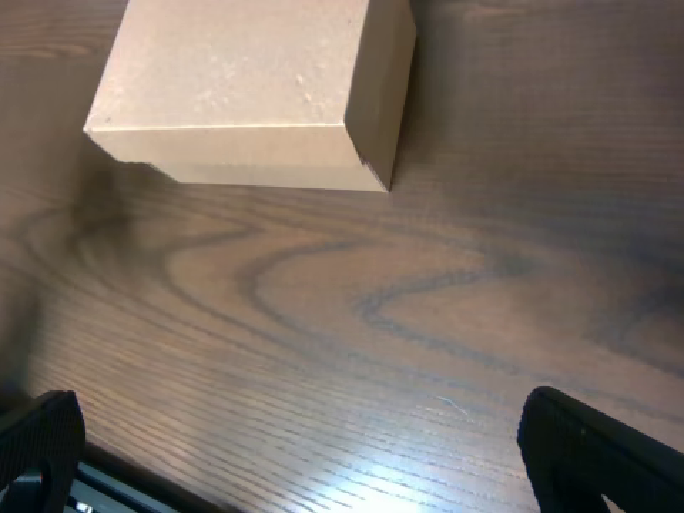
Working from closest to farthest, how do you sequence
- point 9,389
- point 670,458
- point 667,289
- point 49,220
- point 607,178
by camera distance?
point 670,458
point 667,289
point 607,178
point 9,389
point 49,220

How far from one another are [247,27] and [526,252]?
0.217 meters

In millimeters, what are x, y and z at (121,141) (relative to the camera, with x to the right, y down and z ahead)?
(-151, -78, 302)

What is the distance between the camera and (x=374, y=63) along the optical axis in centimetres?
26.9

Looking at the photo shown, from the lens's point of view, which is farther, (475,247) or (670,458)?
(475,247)

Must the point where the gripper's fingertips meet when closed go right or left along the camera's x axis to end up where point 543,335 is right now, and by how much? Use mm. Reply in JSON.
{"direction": "right", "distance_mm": 124}

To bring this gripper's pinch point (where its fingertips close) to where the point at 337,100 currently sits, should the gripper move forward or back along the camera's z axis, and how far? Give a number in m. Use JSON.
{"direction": "forward", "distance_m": 0.145}

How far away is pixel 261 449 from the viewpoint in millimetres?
314

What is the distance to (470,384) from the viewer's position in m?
0.283

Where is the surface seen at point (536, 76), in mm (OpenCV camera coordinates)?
(127, -119, 316)

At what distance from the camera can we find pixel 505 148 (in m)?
0.312

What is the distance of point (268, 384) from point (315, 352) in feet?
0.137

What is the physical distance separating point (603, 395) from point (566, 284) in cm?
6.2

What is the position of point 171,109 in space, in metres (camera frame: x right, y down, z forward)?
(-0.106, -0.092, 0.278)

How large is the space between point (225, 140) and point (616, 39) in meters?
0.253

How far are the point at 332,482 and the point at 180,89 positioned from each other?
10.49 inches

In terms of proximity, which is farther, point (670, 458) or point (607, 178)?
point (607, 178)

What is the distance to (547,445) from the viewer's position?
89mm

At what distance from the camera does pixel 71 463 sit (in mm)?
89

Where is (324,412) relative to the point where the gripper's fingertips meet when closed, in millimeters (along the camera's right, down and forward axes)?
(-3, 69, 213)

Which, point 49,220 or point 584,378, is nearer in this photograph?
point 584,378

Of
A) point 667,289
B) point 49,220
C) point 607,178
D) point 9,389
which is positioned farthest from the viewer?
point 49,220

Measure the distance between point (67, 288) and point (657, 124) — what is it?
1.556 ft

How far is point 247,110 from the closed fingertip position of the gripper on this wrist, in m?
0.206

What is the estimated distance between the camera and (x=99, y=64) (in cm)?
47.9

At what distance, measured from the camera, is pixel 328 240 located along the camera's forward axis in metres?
0.337

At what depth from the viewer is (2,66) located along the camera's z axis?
547mm
